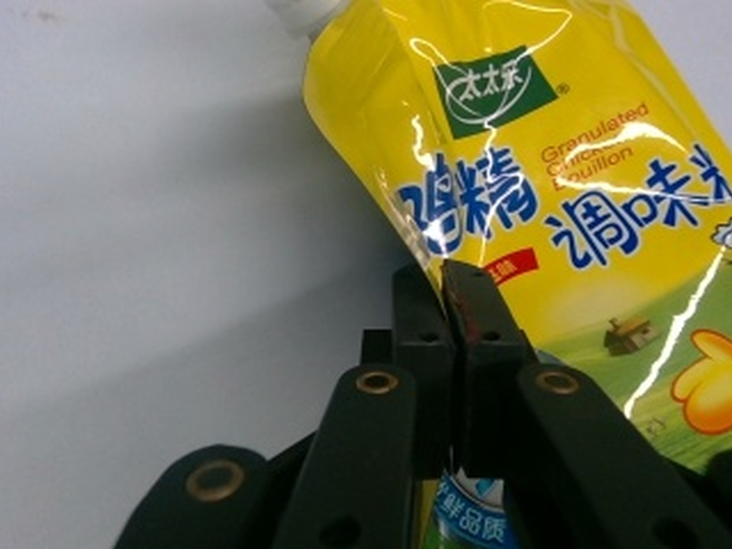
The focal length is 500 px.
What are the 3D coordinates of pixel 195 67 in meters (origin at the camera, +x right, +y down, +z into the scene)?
(-0.042, -0.051, 0.124)

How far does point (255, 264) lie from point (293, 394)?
0.03 meters

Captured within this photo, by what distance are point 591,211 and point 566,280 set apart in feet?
0.06

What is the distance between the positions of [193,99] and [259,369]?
2.63 inches

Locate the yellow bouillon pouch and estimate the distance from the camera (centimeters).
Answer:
(611, 229), 10.4 centimeters

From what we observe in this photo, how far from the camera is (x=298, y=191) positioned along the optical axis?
0.12 m

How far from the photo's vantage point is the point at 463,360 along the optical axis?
0.260 feet

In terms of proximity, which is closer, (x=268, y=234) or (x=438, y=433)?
(x=438, y=433)

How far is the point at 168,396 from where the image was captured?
0.340ft

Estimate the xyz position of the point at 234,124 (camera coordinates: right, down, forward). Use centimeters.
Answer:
(-3.2, -3.6, 12.2)

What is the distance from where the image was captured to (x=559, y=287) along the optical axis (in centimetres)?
9.9

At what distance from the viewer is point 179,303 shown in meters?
0.11

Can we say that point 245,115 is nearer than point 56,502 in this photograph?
No

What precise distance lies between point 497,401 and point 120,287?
0.263ft

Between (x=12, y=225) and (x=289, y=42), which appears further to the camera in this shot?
(x=289, y=42)

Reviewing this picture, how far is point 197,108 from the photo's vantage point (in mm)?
121

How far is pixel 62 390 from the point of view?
0.10 metres

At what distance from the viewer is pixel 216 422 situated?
10.4 centimetres
